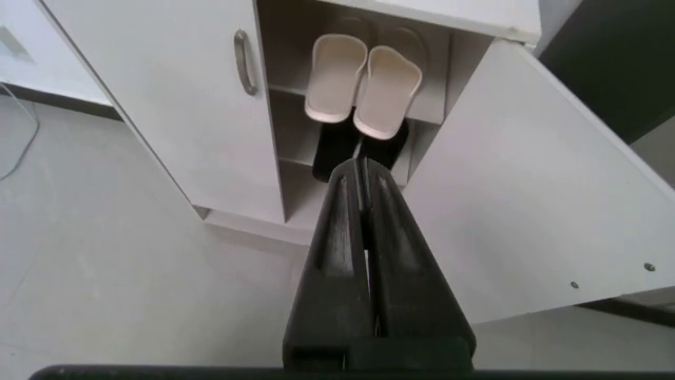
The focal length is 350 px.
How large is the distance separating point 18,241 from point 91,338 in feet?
1.25

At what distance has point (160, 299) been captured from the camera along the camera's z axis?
3.084 feet

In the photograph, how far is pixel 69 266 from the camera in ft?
3.17

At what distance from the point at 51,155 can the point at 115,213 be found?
0.32 meters

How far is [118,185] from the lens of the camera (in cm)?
108.3

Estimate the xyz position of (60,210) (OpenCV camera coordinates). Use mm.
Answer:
(-832, 67, 1042)

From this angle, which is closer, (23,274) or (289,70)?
(289,70)

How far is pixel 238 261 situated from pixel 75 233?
1.631 ft

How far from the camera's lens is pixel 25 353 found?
883 mm

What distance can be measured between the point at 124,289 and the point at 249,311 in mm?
350

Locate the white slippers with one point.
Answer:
(386, 91)

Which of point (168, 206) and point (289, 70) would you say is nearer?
point (289, 70)

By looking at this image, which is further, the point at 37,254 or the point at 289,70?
the point at 37,254

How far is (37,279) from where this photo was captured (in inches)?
37.46

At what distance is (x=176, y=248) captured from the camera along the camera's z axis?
99.9cm

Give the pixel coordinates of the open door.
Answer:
(538,201)

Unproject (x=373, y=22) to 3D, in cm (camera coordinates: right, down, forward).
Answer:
(6.8, -28.6, 59.3)

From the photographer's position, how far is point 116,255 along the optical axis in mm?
984

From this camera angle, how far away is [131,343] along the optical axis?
2.954 feet
